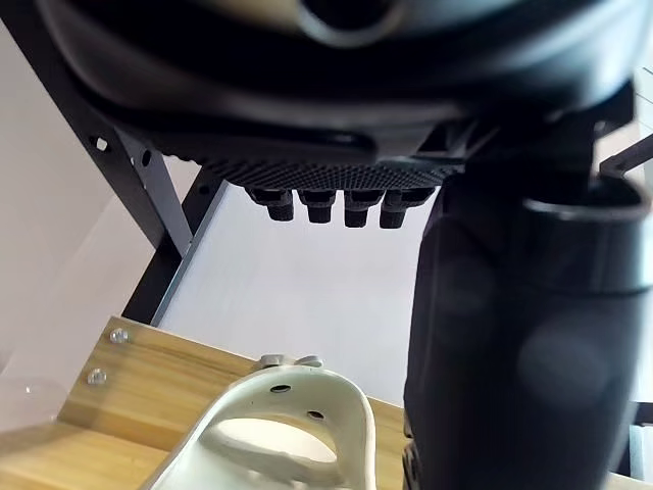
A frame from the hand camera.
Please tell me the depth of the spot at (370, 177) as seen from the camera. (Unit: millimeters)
Around 69 mm.
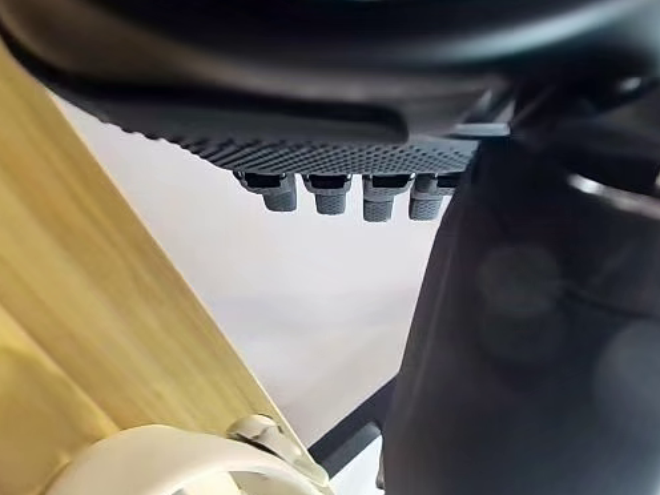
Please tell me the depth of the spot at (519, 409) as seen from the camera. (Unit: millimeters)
Around 53 mm.
